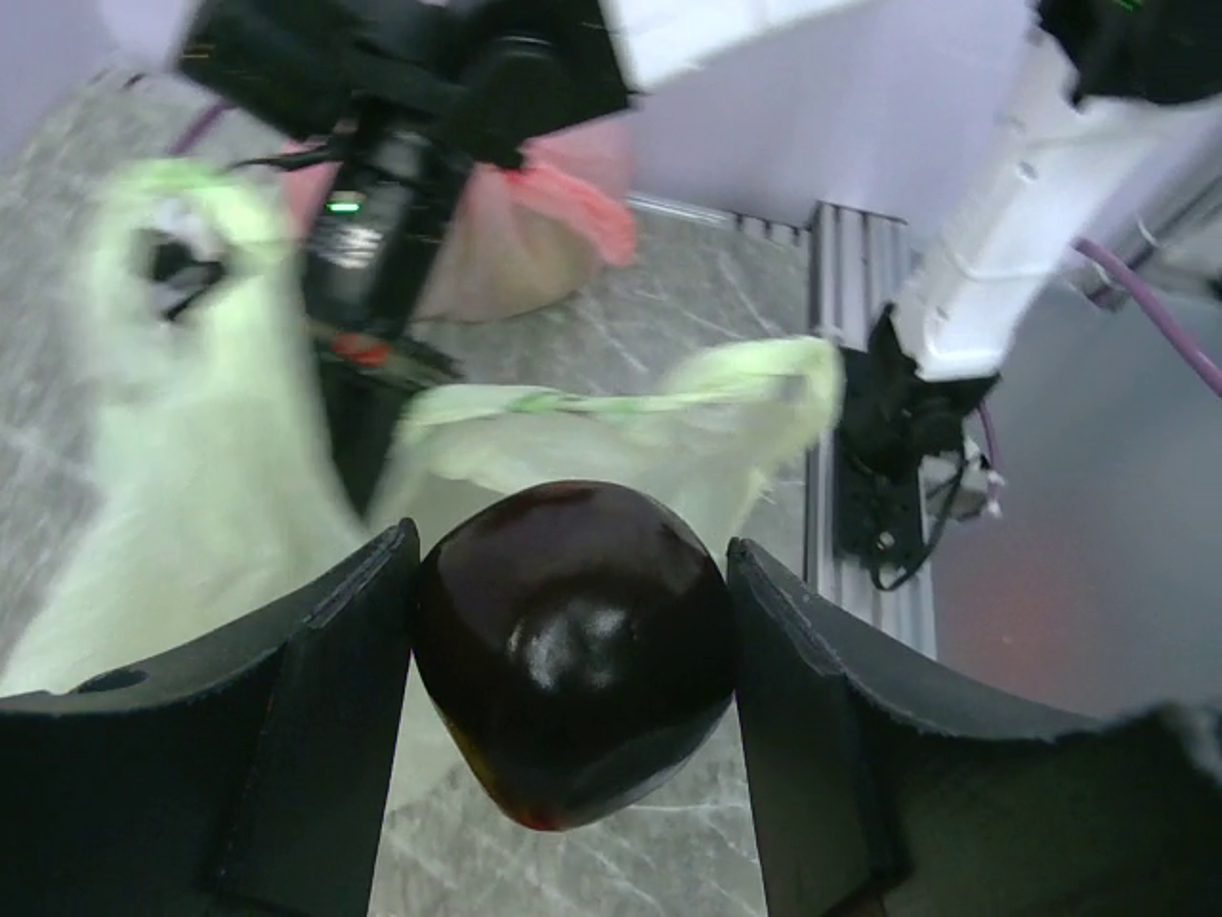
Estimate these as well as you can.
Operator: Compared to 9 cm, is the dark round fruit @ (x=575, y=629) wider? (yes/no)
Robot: no
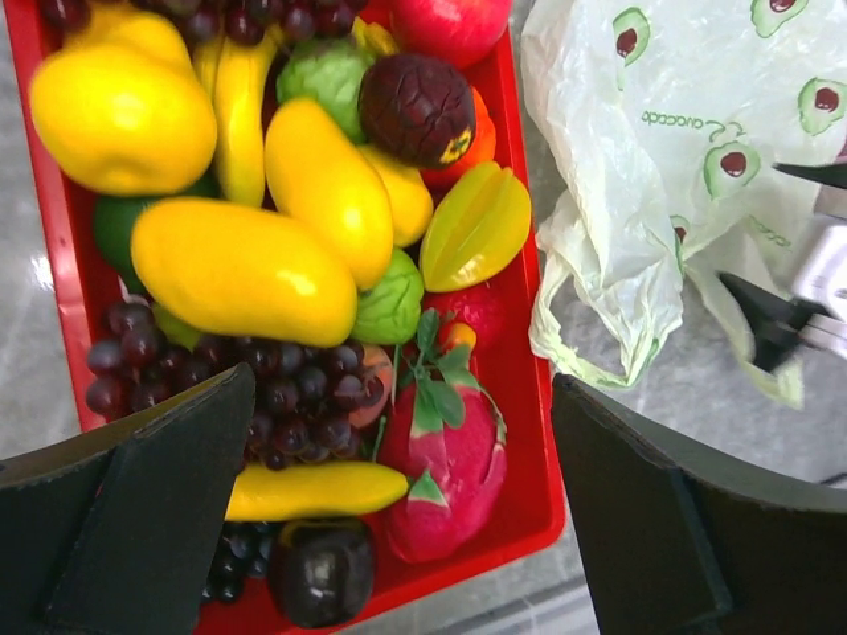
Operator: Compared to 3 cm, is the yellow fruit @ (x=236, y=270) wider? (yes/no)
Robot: yes
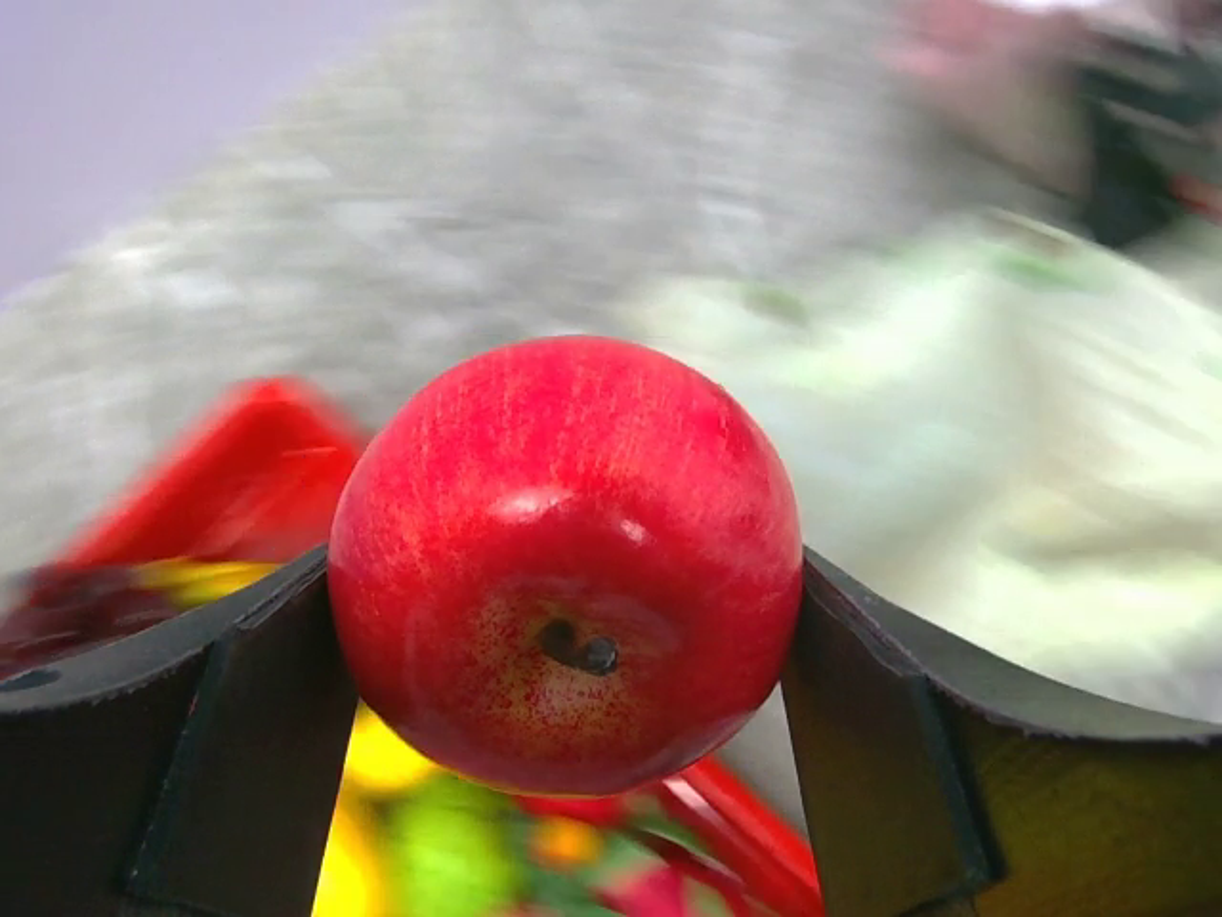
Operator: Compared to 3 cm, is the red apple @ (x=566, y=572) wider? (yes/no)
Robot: yes
